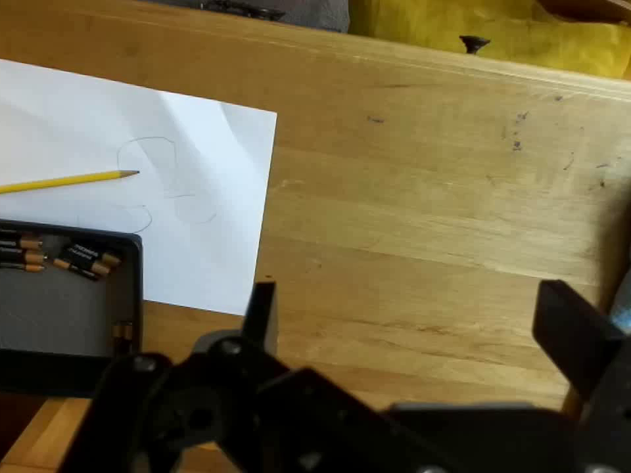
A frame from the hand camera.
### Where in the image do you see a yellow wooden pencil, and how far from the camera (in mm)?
(46, 184), 467 mm

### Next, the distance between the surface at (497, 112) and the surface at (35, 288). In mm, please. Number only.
496

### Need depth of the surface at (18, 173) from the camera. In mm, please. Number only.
465

